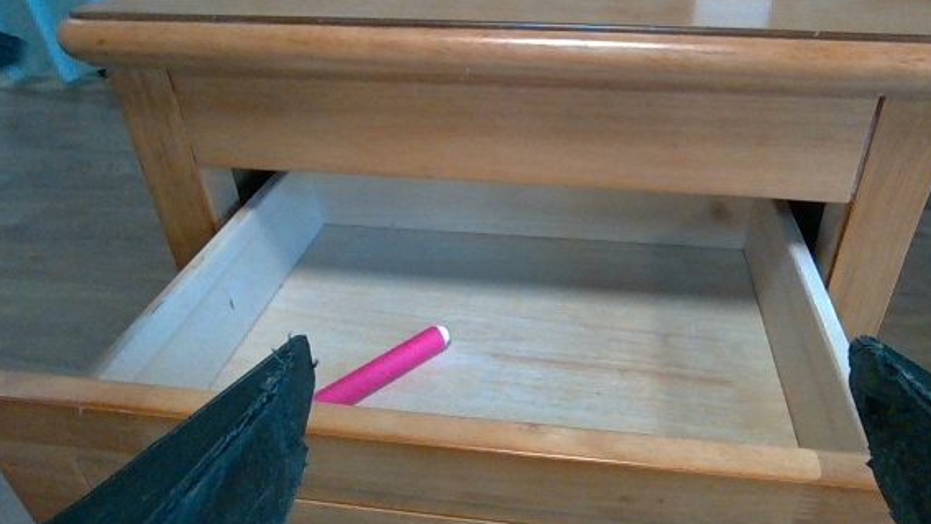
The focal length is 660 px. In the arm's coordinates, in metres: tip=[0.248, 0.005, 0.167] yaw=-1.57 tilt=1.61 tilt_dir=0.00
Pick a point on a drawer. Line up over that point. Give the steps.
Drawer: at (568, 445)
Spot straight below the gripper: below the image
Error right in the image ~ 0.006 m
Error up in the image ~ 0.080 m
Image right, in the arm's axes = (cos(yaw), sin(yaw)) = (cos(-1.57), sin(-1.57)) = (0.001, -1.000)
Image up, in the arm's axes = (-sin(yaw), cos(yaw)) = (1.000, 0.001)
Move = error right * image right + error up * image up = 0.006 * (0.001, -1.000) + 0.080 * (1.000, 0.001) = (0.080, -0.006) m
New position = tip + move = (0.248, 0.005) + (0.080, -0.006) = (0.328, -0.001) m
Length of the move = sqrt(0.080**2 + (-0.006)**2) = 0.080 m
Lined up before moving (within 0.02 m)? 0.080 >= 0.02, so no
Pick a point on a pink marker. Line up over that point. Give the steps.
Pink marker: at (380, 367)
Spot straight below the gripper: below the image
Error right in the image ~ -0.095 m
Error up in the image ~ 0.218 m
Image right, in the arm's axes = (cos(yaw), sin(yaw)) = (cos(-1.57), sin(-1.57)) = (0.001, -1.000)
Image up, in the arm's axes = (-sin(yaw), cos(yaw)) = (1.000, 0.001)
Move = error right * image right + error up * image up = -0.095 * (0.001, -1.000) + 0.218 * (1.000, 0.001) = (0.218, 0.095) m
New position = tip + move = (0.248, 0.005) + (0.218, 0.095) = (0.466, 0.100) m
Length of the move = sqrt(0.218**2 + 0.095**2) = 0.238 m
Lined up before moving (within 0.02 m)? 0.238 >= 0.02, so no
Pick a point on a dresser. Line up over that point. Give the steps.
Dresser: at (532, 50)
Spot straight below the gripper: below the image
Error right in the image ~ -0.001 m
Error up in the image ~ 0.231 m
Image right, in the arm's axes = (cos(yaw), sin(yaw)) = (cos(-1.57), sin(-1.57)) = (0.001, -1.000)
Image up, in the arm's axes = (-sin(yaw), cos(yaw)) = (1.000, 0.001)
Move = error right * image right + error up * image up = -0.001 * (0.001, -1.000) + 0.231 * (1.000, 0.001) = (0.231, 0.001) m
New position = tip + move = (0.248, 0.005) + (0.231, 0.001) = (0.479, 0.006) m
Length of the move = sqrt(0.231**2 + 0.001**2) = 0.231 m
Lined up before moving (within 0.02 m)? 0.231 >= 0.02, so no
